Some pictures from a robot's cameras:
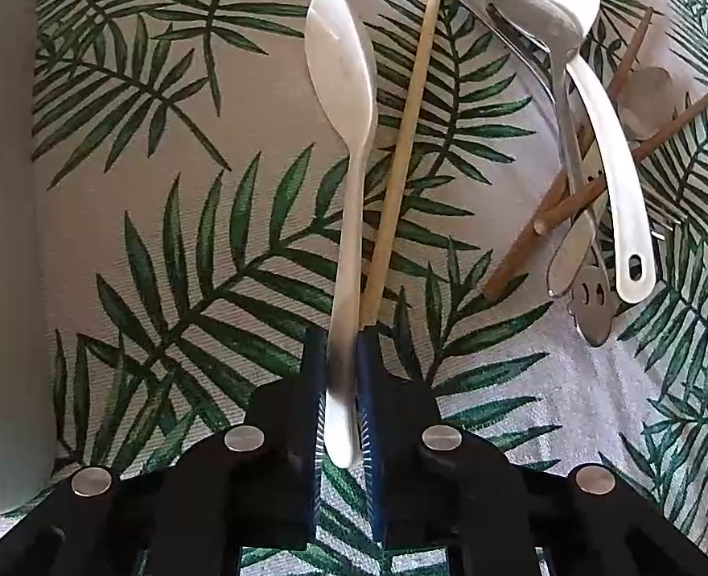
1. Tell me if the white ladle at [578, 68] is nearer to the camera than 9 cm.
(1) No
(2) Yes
(1) No
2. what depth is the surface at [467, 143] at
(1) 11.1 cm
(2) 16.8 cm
(2) 16.8 cm
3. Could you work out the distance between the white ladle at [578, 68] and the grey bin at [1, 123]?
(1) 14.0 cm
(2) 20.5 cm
(2) 20.5 cm
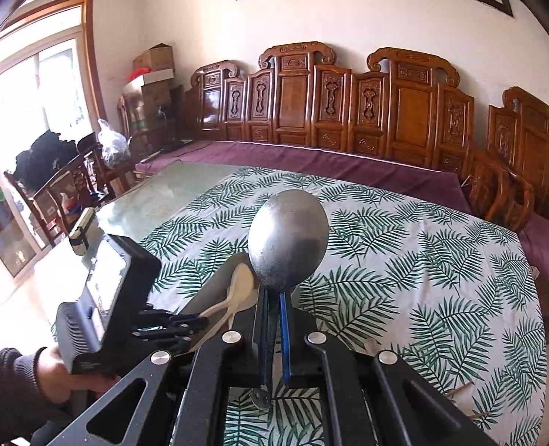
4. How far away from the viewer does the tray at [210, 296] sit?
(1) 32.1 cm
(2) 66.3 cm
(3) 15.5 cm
(1) 32.1 cm
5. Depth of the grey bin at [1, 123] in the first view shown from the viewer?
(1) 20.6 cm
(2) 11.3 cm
(2) 11.3 cm
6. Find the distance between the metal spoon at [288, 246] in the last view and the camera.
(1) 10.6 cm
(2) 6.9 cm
(1) 10.6 cm
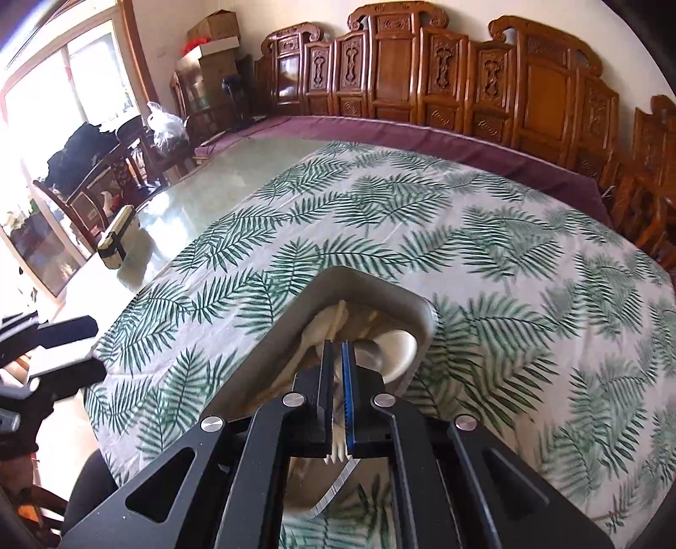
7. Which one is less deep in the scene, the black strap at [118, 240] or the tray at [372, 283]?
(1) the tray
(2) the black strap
(1) the tray
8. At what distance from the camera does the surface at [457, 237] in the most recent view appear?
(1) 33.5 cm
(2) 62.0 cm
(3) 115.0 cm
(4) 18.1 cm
(1) 33.5 cm
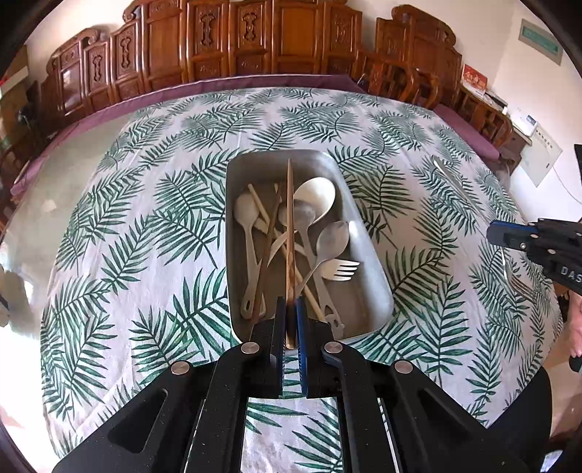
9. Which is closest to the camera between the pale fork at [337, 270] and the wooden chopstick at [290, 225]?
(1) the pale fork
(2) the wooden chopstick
(2) the wooden chopstick
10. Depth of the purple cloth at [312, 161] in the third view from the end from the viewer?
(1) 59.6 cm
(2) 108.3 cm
(2) 108.3 cm
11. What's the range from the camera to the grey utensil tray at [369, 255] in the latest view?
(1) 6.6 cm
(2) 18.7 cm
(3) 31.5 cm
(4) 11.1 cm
(2) 18.7 cm
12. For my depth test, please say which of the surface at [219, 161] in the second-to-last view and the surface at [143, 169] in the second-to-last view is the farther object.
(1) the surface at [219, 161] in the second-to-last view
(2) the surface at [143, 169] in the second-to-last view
(2) the surface at [143, 169] in the second-to-last view
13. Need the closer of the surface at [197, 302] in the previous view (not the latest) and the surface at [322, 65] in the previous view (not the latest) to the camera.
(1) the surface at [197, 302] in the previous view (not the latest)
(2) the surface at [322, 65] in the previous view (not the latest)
(1) the surface at [197, 302] in the previous view (not the latest)
